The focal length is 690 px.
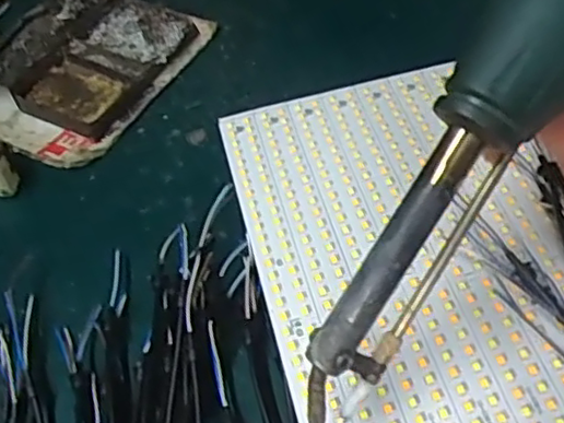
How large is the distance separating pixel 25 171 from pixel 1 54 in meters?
0.083

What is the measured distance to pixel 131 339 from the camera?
314mm

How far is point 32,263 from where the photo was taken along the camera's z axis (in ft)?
1.130

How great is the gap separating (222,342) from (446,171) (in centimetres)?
14.5

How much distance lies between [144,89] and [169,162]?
62 mm

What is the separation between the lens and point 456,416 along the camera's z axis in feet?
0.802

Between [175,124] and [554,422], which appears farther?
[175,124]

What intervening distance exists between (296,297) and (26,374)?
4.76 inches

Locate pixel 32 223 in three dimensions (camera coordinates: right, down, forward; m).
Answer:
(-0.135, 0.006, 0.367)

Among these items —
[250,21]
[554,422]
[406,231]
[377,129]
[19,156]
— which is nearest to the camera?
[406,231]

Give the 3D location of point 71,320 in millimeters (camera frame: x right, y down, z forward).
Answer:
(-101, 52, 327)

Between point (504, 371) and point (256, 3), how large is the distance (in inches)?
12.32

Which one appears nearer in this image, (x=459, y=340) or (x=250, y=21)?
(x=459, y=340)

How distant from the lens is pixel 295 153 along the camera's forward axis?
33.4cm

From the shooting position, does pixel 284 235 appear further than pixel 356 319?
Yes

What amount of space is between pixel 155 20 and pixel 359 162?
0.192 metres

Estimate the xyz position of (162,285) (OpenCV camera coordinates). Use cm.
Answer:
(-5.4, 3.4, 31.0)

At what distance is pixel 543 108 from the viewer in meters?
0.206

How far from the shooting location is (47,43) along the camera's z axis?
429 millimetres

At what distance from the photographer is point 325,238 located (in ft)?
0.987

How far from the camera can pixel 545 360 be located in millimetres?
254

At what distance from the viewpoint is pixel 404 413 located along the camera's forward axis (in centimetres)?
24.7

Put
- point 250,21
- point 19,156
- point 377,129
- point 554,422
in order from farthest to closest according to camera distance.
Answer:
1. point 250,21
2. point 19,156
3. point 377,129
4. point 554,422
